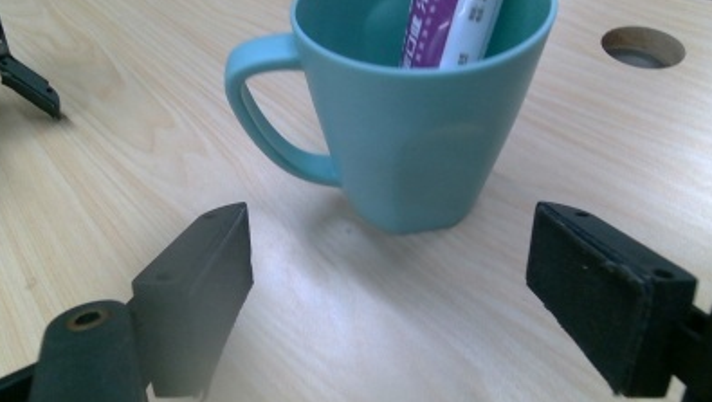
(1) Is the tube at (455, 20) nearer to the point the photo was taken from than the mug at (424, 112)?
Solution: No
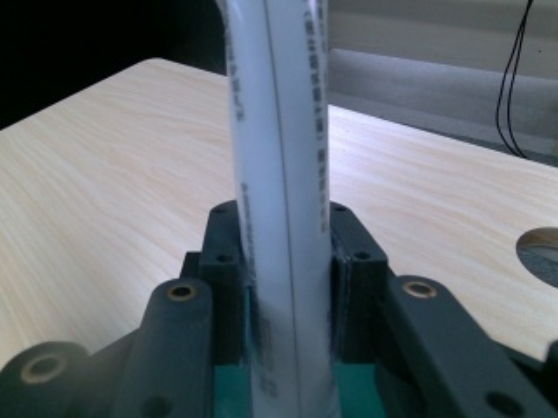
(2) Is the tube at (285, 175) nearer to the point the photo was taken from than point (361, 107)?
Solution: Yes
